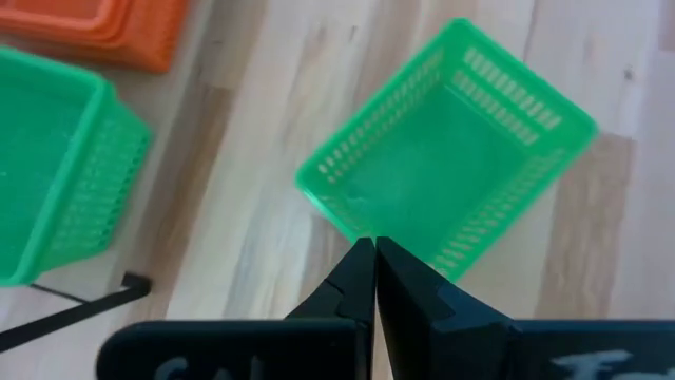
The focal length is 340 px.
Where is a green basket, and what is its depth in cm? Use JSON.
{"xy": [444, 158], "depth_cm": 26.3}
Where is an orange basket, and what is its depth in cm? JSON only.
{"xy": [132, 40], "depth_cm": 19.2}
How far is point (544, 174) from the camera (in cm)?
20.7
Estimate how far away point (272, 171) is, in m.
0.28
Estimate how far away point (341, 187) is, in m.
0.27
